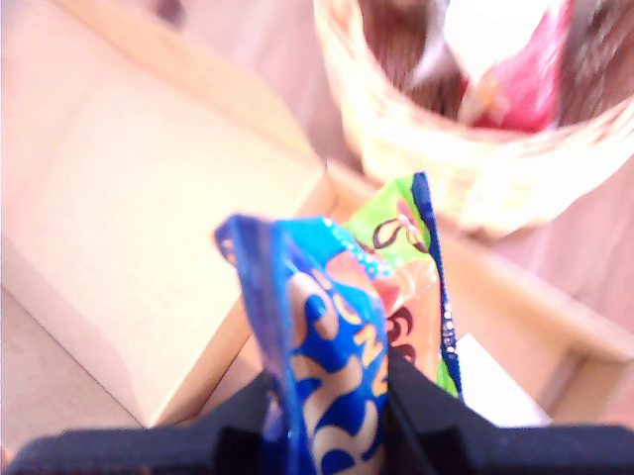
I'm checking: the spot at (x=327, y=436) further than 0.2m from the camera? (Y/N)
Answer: N
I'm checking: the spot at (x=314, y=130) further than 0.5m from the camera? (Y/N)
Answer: N
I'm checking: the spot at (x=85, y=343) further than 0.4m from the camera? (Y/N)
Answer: N
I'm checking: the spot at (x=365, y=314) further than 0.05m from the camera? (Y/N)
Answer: Y
